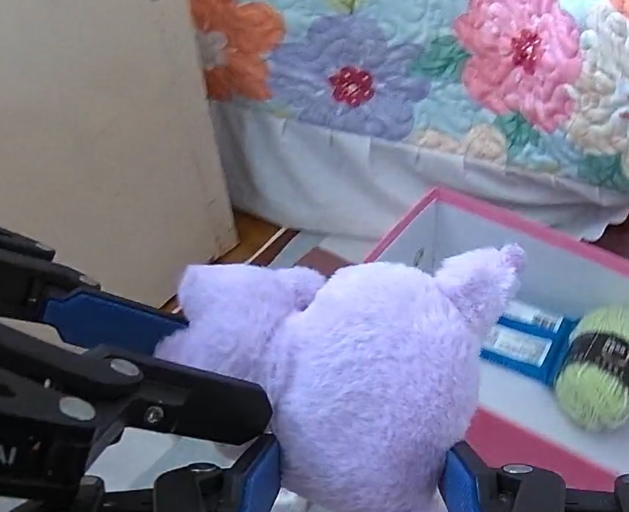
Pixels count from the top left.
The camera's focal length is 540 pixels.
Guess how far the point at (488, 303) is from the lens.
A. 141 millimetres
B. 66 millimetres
A
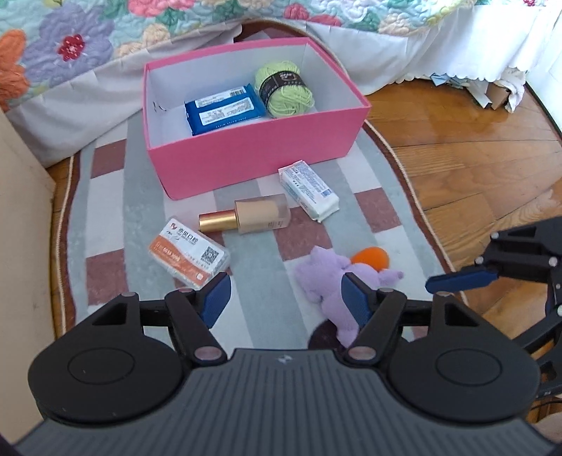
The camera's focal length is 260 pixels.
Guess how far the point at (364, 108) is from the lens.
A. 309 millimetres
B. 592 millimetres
A
